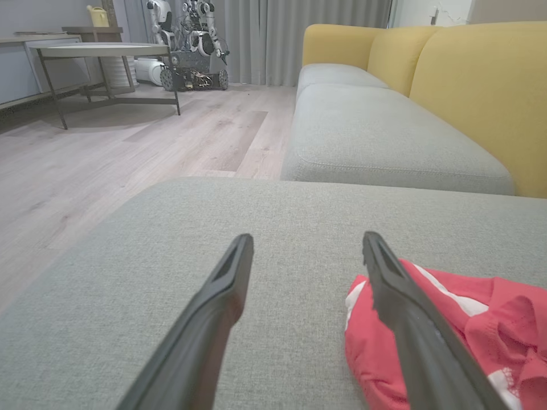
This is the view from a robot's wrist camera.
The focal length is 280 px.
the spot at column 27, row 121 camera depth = 2025mm.
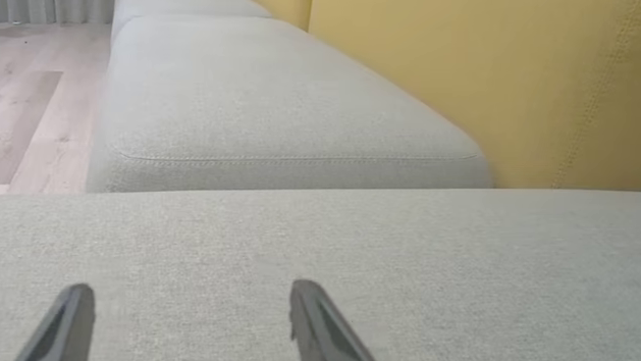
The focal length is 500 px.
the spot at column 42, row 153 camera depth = 1349mm.
